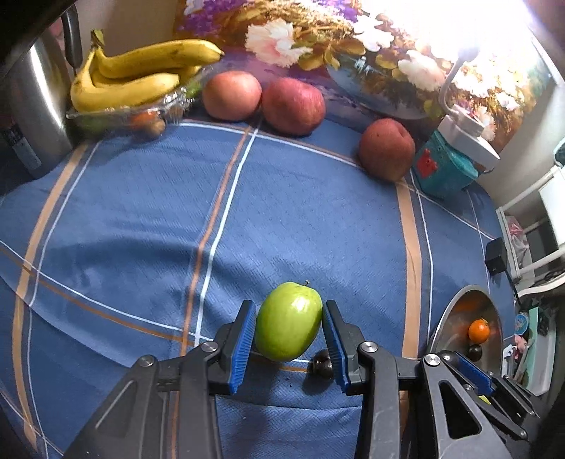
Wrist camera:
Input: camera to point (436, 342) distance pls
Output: 6.3 in.
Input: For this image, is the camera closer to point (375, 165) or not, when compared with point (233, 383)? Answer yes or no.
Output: No.
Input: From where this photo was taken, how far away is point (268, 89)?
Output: 8.2 in.
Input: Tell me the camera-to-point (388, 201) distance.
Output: 9.5 in.
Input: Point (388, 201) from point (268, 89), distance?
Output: 7.9 in.
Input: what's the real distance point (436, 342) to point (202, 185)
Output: 10.9 in.
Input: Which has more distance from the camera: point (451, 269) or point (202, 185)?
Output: Point (451, 269).
